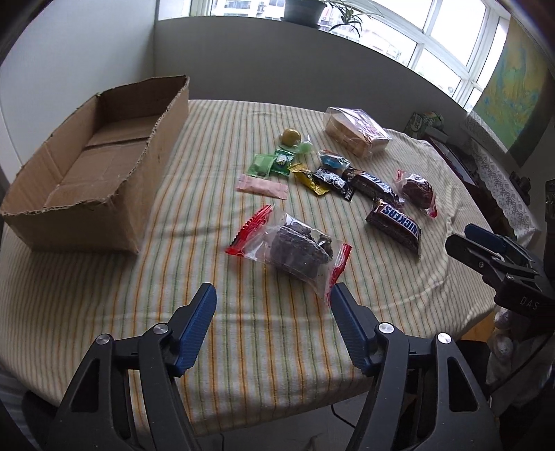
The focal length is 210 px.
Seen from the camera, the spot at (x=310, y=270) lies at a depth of 0.14 m.
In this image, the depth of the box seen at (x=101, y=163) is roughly 0.18 m.
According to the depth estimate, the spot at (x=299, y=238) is 0.15 m from the camera.
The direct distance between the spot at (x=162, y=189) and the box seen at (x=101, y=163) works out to 0.11 m.
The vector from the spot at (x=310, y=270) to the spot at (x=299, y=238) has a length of 0.02 m.
